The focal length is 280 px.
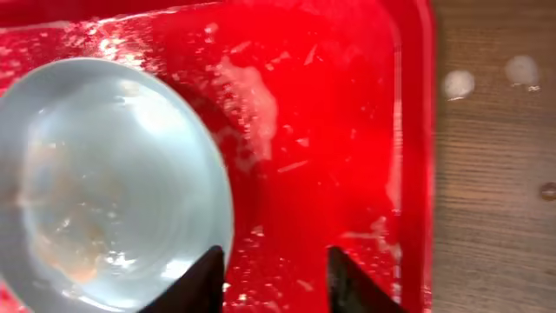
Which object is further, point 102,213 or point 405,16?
point 102,213

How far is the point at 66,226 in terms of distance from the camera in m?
0.201

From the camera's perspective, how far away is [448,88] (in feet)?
0.519

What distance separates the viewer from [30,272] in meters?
0.210

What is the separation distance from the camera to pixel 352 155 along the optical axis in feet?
0.547

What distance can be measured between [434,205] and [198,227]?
146 mm

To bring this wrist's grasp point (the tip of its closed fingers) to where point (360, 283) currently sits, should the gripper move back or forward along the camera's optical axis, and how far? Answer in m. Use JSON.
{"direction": "back", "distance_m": 0.027}

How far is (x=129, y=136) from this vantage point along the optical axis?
185 mm

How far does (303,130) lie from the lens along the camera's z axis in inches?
6.70

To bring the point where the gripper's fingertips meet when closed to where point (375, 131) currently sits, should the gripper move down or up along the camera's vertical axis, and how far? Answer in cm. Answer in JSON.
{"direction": "up", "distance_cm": 4.9}

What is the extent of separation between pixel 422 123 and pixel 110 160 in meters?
0.197

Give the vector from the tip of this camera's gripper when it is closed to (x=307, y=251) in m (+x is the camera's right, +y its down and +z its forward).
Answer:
(0.021, 0.025, 0.082)

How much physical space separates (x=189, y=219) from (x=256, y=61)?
10.9cm

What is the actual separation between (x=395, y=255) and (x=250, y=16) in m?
0.168

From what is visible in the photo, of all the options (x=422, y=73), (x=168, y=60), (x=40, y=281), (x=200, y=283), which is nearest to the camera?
(x=200, y=283)

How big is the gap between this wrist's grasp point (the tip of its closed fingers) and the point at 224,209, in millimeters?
89

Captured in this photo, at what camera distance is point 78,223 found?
20.0cm

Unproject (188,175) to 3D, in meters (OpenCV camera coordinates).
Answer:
(-0.056, 0.013, 0.181)

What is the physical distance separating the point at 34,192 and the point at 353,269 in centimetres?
23.4

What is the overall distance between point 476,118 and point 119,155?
0.222m

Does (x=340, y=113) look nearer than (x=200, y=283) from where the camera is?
No

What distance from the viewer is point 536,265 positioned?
6.27 inches

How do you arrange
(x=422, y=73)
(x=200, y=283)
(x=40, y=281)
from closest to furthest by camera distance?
(x=200, y=283), (x=422, y=73), (x=40, y=281)

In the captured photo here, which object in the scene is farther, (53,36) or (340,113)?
(53,36)

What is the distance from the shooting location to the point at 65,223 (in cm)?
20.1

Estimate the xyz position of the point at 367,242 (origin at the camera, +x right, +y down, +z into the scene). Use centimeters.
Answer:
(5.6, 5.2, 17.0)

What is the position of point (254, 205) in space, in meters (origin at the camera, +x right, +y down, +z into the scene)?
(-0.014, 0.032, 0.179)
